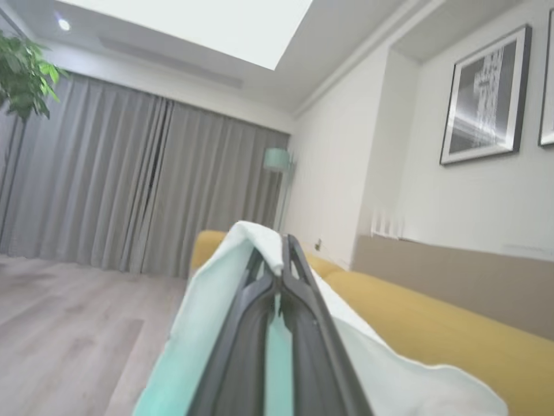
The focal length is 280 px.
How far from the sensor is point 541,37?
1.230 metres

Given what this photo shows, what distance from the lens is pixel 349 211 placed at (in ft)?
6.366

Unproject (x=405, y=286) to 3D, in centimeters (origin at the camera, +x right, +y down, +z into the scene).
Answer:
(62.1, 37.9, 134.6)

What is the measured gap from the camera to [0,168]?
9.010 feet

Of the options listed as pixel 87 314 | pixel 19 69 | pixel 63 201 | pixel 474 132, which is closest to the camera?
pixel 474 132

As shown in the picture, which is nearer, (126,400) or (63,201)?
(126,400)

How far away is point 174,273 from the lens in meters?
3.249

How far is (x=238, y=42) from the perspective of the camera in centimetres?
248.3

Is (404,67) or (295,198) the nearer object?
(404,67)

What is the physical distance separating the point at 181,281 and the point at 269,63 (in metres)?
2.385

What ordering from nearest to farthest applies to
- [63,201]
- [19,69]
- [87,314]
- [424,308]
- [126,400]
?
[424,308]
[126,400]
[87,314]
[19,69]
[63,201]

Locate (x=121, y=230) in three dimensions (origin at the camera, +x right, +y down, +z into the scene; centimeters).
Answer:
(-172.3, 25.4, 309.3)

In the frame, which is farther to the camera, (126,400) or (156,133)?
(156,133)

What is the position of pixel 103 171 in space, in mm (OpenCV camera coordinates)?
(-1899, -402, 3072)

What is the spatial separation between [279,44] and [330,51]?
450 mm

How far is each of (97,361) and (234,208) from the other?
231.2cm

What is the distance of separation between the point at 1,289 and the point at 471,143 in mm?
3109

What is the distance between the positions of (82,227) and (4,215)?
0.724 metres

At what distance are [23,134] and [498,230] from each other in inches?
159.29

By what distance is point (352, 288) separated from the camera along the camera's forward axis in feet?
4.108

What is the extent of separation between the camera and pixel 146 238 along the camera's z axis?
3.175 m

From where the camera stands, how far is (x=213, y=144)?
344.0 centimetres

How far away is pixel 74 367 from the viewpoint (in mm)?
1238
